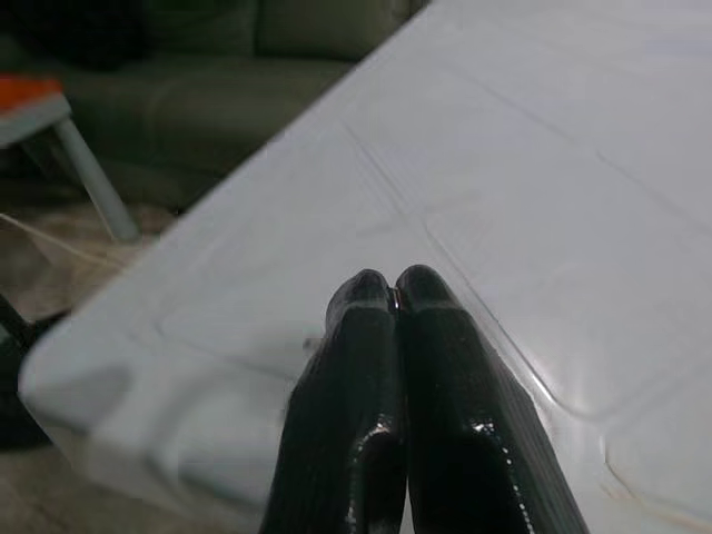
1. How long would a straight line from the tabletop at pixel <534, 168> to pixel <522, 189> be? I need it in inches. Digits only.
0.9
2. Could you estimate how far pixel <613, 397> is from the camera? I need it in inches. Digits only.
5.0
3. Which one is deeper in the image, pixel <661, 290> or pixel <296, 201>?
pixel <296, 201>
